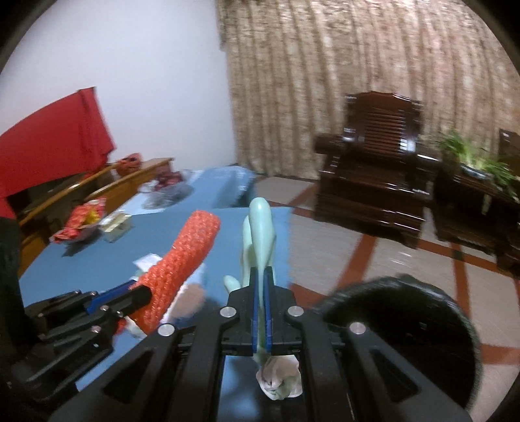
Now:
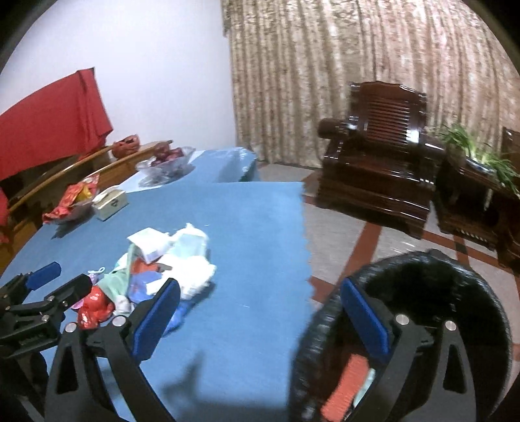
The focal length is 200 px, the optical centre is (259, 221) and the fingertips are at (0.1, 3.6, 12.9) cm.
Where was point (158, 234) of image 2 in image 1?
[161, 259]
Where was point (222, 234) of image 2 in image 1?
[218, 260]
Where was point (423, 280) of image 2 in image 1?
[393, 303]
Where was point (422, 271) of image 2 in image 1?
[390, 295]
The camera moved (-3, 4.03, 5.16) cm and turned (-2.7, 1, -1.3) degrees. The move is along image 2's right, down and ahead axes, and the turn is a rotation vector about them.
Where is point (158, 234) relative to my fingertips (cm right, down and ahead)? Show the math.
Same point in image 1: (161, 259)
Lens distortion: too large to triangulate
Depth by eye ≈ 32.5 cm
Right of the camera ≈ -18.1 cm
Down from the camera ≈ 2.4 cm
Offset = (right, down, depth) − fingertips = (-18.1, 2.4, 32.5) − (0.1, 3.6, 12.9) = (-18.2, -1.2, 19.6) cm
Between the fingers? no
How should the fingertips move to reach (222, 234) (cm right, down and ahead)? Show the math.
Same point in image 1: (218, 260)
Lens distortion: too large to triangulate
Depth by eye ≈ 38.6 cm
Right of the camera ≈ -7.3 cm
Down from the camera ≈ 2.5 cm
Offset = (right, down, depth) − fingertips = (-7.3, 2.5, 38.6) − (0.1, 3.6, 12.9) = (-7.4, -1.1, 25.7) cm
Between the fingers? no
